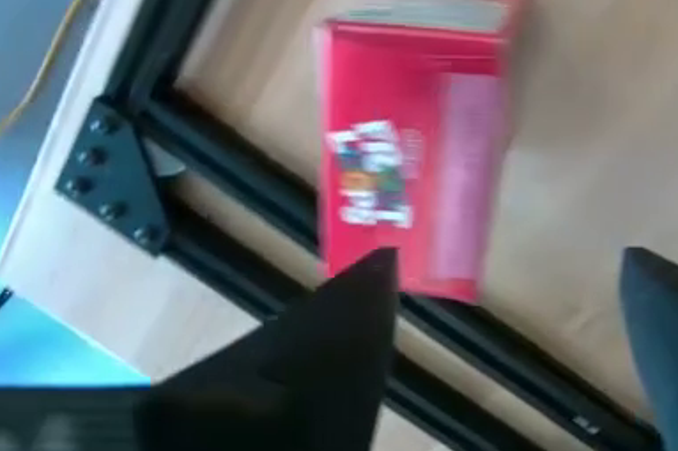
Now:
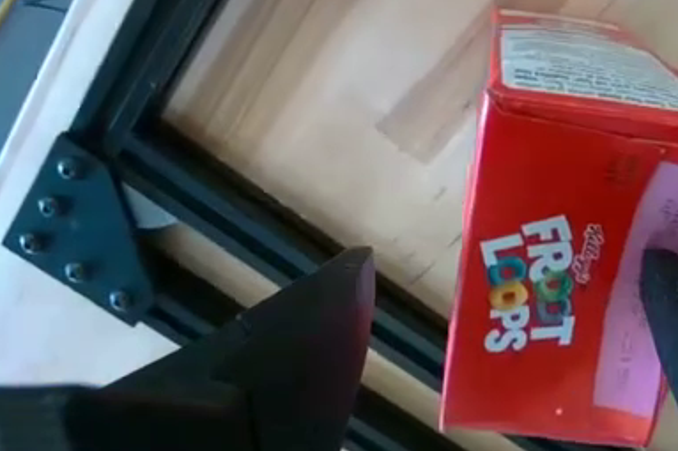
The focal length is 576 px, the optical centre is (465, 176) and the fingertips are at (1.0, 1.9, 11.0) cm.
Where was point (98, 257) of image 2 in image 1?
[126, 199]
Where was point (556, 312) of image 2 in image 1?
[395, 200]
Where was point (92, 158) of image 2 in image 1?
[120, 117]
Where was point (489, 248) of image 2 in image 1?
[336, 139]
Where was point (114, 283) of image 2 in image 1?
[139, 221]
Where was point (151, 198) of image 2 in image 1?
[166, 150]
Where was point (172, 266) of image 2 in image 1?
[185, 209]
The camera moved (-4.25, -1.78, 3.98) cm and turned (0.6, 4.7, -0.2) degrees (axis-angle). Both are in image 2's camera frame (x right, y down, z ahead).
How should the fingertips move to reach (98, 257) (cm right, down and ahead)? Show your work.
Same point in image 1: (126, 199)
Lens distortion: small
Without the rotation = (126, 199) rotated by (-0.6, -4.7, 0.2) degrees = (59, 205)
Parallax in y = 205 − 257 = -52 px
Pixels from centre = 205 − 176 = 29 px
Depth = (focal length × move down − pixels from centre × move ahead) / parallax = (576 × (-1.78) − 29 × 3.98) / (-52) = (-1025.28 − 115.42) / (-52) = -1140.7 / (-52) = 21.9 cm
Right of the camera = (x − centre x) × depth / focal length = (98 − 465) × 21.9 / 576 = -14.0 cm
Down from the camera = (y − centre y) × depth / focal length = (257 − 176) × 21.9 / 576 = 3.1 cm
From the fingertips = (right, down, depth) − fingertips = (-14.0, 3.1, 21.9) − (1.0, 1.9, 11.0) = (-15.0, 1.2, 10.9) cm
Between the fingers? no
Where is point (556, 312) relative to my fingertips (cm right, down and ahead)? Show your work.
Same point in image 1: (395, 200)
Lens distortion: small
Without the rotation = (395, 200) rotated by (-0.6, -4.7, 0.2) degrees = (346, 206)
Parallax in x = 346 − 556 = -210 px
Pixels from centre = 346 − 465 = -119 px
Depth = (focal length × move right − pixels from centre × move ahead) / parallax = (576 × (-4.25) − (-119) × 3.98) / (-210) = (-2448 − (-473.62)) / (-210) = -1974.38 / (-210) = 9.4 cm
Right of the camera = (x − centre x) × depth / focal length = (556 − 465) × 9.4 / 576 = 1.5 cm
Down from the camera = (y − centre y) × depth / focal length = (312 − 176) × 9.4 / 576 = 2.2 cm
From the fingertips = (right, down, depth) − fingertips = (1.5, 2.2, 9.4) − (1.0, 1.9, 11.0) = (0.5, 0.3, -1.6) cm
Between the fingers? yes
